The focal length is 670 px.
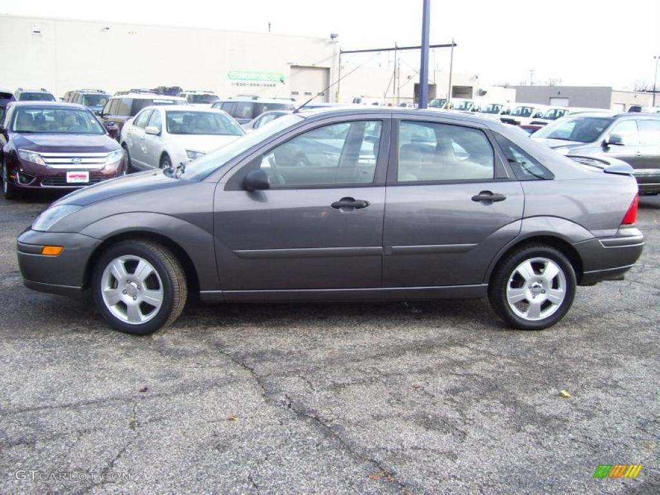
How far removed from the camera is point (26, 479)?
3004mm

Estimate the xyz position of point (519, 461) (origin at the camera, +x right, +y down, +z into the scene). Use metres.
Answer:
(0.93, 1.05, 3.31)

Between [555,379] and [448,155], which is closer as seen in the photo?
[555,379]

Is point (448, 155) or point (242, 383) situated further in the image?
point (448, 155)

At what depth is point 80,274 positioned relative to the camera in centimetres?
475

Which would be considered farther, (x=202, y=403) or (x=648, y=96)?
(x=648, y=96)

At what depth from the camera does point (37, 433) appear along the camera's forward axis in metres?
3.42

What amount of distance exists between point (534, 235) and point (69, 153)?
294 inches

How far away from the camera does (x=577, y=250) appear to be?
5.14 meters

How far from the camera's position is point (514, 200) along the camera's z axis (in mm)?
5027

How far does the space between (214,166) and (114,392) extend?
1.86 metres

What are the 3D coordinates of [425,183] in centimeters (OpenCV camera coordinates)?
(70, -47, 497)

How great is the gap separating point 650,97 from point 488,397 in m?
77.5

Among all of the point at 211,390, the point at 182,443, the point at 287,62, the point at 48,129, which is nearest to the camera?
the point at 182,443

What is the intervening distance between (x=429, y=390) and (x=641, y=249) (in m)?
2.40

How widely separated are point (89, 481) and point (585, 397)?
283 centimetres

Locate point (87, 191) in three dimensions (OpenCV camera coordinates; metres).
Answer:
(-1.85, -0.43, 5.12)

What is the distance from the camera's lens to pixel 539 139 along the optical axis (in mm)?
12203

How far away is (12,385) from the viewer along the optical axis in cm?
396

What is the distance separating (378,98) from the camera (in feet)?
159

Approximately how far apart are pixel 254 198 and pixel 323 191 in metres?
0.50

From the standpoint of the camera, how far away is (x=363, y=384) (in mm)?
4125

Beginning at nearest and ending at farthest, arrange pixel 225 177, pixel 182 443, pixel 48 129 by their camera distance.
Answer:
1. pixel 182 443
2. pixel 225 177
3. pixel 48 129
